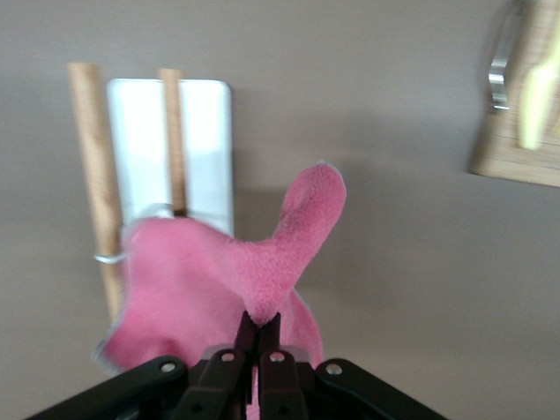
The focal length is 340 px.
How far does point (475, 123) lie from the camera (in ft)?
1.12

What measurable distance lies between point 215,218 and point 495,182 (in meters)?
0.30

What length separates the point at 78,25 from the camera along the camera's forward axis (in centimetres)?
30.1

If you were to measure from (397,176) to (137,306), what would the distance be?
0.917 feet

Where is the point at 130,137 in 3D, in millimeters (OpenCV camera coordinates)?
(-142, -69, 325)

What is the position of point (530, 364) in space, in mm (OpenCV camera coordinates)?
(325, 201, 436)

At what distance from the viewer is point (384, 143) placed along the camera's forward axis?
34.5 centimetres

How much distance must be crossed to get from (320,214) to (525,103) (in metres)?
0.28

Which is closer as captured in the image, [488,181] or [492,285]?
[488,181]

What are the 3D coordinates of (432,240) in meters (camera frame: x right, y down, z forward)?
(0.170, 0.034, 0.378)

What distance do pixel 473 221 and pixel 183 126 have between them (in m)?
0.32

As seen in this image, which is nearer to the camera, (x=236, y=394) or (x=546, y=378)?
(x=236, y=394)

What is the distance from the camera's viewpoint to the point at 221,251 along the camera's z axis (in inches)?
6.32

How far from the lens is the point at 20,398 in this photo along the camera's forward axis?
41.2 cm

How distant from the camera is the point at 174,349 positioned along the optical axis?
0.553ft

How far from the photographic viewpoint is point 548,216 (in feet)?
1.23

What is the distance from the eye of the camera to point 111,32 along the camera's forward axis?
0.998ft

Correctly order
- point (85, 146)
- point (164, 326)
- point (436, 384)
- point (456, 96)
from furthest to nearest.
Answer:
point (436, 384) → point (456, 96) → point (85, 146) → point (164, 326)

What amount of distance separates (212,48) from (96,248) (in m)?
0.24

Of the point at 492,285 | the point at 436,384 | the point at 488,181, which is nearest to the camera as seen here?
the point at 488,181

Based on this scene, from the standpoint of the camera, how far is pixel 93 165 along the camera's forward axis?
8.37 inches

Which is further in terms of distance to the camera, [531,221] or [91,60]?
[531,221]

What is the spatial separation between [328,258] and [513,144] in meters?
0.22
